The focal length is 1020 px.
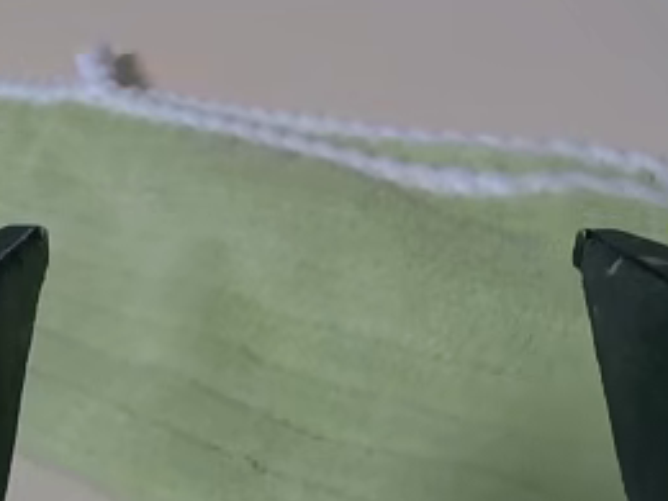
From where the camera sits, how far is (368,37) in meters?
0.309

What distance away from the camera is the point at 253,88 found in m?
0.316

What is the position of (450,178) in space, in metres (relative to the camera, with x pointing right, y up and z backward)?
(0.028, 0.018, -0.254)

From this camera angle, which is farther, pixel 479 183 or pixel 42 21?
pixel 42 21

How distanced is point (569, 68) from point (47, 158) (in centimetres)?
16.3

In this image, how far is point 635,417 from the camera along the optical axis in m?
0.115

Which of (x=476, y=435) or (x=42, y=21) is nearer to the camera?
(x=476, y=435)

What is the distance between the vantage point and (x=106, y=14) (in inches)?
14.98

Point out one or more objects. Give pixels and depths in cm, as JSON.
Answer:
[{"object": "towel", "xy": [263, 307], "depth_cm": 25.0}]

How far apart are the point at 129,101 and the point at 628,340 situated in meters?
0.229

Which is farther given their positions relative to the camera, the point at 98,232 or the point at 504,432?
the point at 98,232

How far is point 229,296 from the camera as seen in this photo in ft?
0.840

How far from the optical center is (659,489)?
0.354ft

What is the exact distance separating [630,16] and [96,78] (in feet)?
0.555

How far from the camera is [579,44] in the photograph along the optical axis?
0.273 m

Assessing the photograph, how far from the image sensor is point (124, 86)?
0.347m

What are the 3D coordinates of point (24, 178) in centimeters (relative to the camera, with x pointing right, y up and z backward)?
(-10.1, 2.3, -32.2)
